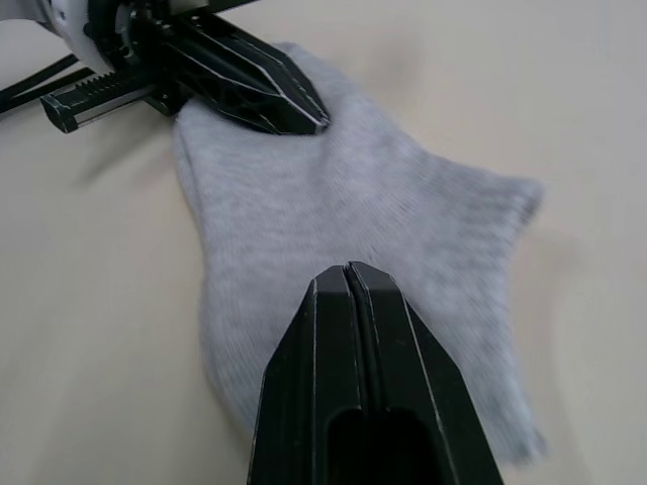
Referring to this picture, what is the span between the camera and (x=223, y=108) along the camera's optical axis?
0.164 m

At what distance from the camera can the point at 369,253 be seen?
10.8cm

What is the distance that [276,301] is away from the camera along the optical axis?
10.3 cm

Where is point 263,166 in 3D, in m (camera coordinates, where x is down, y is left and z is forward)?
(-0.026, 0.022, 0.144)

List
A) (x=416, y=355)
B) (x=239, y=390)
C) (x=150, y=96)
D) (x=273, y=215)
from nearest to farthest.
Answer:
(x=416, y=355) → (x=239, y=390) → (x=273, y=215) → (x=150, y=96)

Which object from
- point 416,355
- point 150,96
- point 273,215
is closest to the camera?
point 416,355

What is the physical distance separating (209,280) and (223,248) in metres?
0.011

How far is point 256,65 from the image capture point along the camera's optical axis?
0.146 m

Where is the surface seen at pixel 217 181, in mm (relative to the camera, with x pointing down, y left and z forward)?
(-20, 37, 140)

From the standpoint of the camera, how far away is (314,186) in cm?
13.1

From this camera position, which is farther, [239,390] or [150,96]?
[150,96]

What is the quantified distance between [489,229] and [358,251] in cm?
3.4

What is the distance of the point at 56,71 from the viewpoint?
24.2 centimetres

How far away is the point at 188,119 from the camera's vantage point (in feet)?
0.568

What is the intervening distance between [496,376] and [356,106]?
0.373ft

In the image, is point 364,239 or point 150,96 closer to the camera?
point 364,239

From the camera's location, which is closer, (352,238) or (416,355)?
(416,355)

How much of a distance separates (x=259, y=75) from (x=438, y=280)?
10.2cm

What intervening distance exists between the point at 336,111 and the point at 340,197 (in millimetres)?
49

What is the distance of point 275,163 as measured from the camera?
14.7cm

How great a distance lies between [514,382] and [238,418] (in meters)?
0.060

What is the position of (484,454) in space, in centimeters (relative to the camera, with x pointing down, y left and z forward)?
(2.9, -2.1, 5.2)

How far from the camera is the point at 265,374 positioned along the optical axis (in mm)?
64
